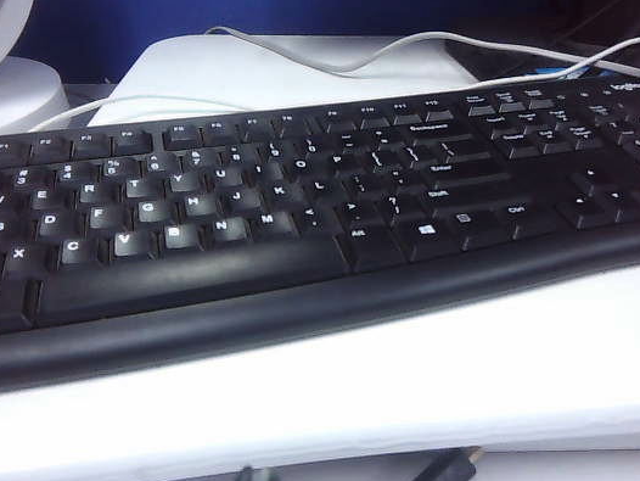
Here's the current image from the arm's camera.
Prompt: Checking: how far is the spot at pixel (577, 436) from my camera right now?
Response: I'd estimate 7.3 in.

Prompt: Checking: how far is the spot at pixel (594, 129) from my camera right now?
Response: I'd estimate 11.7 in.

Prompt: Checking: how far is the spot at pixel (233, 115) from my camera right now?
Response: I'd estimate 12.1 in.

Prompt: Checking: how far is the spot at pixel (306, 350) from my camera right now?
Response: I'd estimate 7.8 in.

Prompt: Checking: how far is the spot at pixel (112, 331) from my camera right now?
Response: I'd estimate 7.3 in.

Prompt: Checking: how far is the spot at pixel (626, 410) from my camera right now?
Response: I'd estimate 7.2 in.

